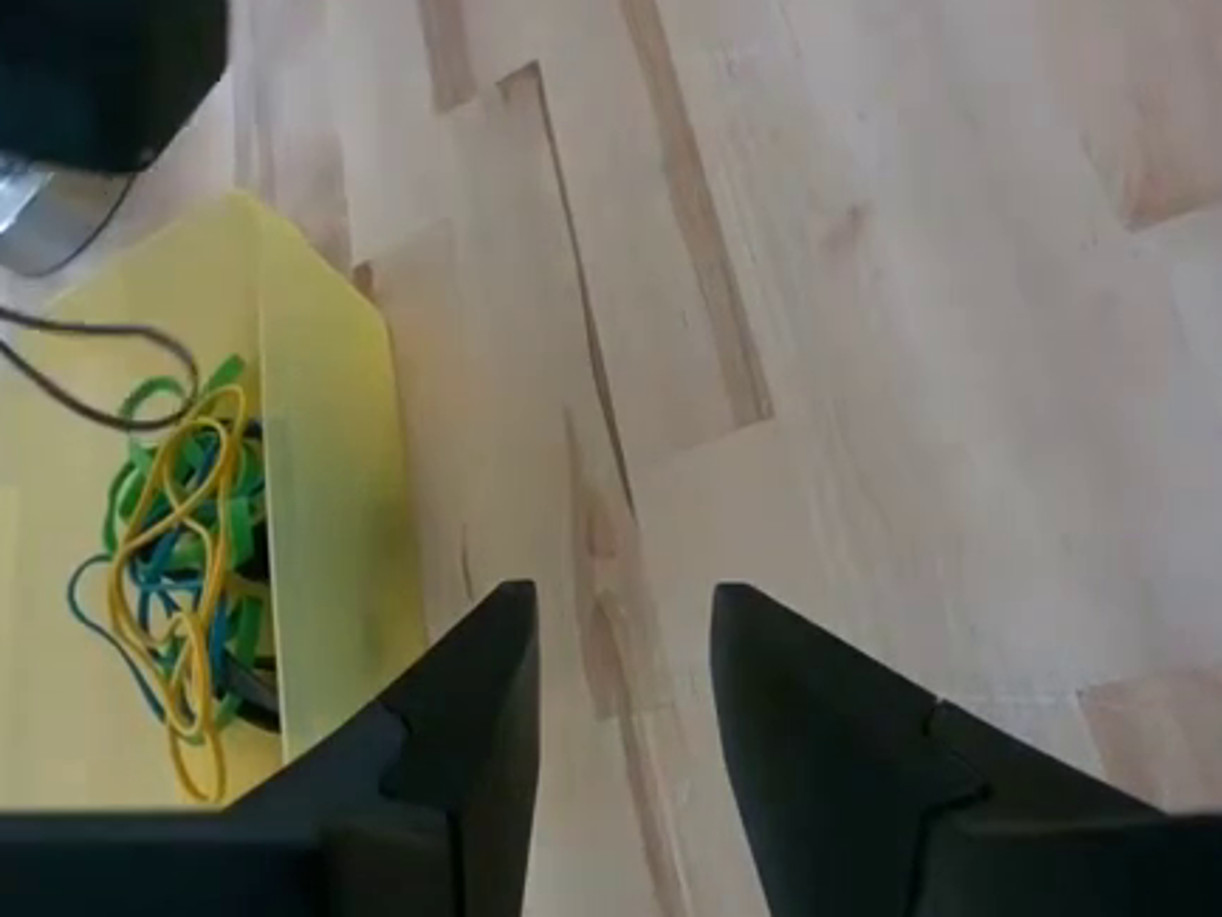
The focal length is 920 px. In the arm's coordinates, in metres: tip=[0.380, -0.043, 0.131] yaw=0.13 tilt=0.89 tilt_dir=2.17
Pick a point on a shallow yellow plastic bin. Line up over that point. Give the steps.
Shallow yellow plastic bin: pixel (227, 280)
Where the gripper would land: (852, 736)
Error right in the image ≈ -0.170 m
Error up in the image ≈ 0.149 m
Image right, in the arm's axes = (cos(yaw), sin(yaw)) = (cos(0.13), sin(0.13)) = (0.992, 0.130)
Image up, in the arm's axes = (-sin(yaw), cos(yaw)) = (-0.130, 0.992)
Move = error right × image right + error up × image up = -0.170 × (0.992, 0.130) + 0.149 × (-0.130, 0.992) = (-0.188, 0.126) m
Target = tip + move = (0.380, -0.043) + (-0.188, 0.126) = (0.192, 0.083) m
Length of the move = √((-0.188)² + 0.126²) = 0.226 m
Lined up to begin with (within 0.02 m)? 0.226 ≥ 0.02, so no
